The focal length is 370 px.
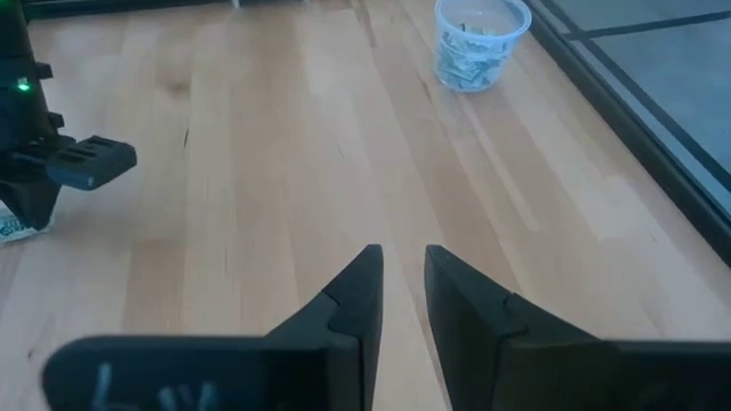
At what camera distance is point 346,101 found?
447 mm

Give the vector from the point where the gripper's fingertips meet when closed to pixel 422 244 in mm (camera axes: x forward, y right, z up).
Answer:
(232, 42, -19)

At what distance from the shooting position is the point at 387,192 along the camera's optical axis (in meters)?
0.373

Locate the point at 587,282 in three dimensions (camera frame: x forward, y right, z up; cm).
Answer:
(32.2, 19.5, -6.9)

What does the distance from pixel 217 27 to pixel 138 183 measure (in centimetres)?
28.2

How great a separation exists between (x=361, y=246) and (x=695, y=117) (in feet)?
6.717

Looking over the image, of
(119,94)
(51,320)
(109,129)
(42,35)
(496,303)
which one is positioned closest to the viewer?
(496,303)

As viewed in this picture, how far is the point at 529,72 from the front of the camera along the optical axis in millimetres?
483

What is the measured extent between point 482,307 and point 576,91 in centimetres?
49.3

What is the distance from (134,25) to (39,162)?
33.9cm

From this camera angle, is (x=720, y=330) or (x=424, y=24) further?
(x=424, y=24)

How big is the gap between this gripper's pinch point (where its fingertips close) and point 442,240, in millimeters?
243

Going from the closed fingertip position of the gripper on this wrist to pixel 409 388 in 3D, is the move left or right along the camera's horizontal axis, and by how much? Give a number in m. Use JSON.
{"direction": "right", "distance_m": 0.022}

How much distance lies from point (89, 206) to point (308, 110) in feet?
0.804

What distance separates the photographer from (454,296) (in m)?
0.080

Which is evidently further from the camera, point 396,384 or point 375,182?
point 375,182

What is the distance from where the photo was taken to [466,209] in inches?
14.31

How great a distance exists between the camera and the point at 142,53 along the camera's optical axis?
1.624ft

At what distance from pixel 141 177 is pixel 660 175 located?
0.539 meters

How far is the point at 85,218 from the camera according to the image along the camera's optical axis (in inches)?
13.70

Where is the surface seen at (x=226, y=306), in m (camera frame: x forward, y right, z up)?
(0.305, -0.114, -0.085)

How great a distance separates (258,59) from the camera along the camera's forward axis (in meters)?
0.490

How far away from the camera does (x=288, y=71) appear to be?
0.477 m

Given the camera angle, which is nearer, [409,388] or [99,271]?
[409,388]

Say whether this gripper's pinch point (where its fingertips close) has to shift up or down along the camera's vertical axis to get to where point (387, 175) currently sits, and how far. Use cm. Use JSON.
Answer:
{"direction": "up", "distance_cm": 4.9}

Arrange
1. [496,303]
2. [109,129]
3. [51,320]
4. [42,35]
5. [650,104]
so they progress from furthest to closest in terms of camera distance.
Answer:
[650,104], [42,35], [109,129], [51,320], [496,303]

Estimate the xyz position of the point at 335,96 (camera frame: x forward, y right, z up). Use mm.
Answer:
(451, -36, 132)
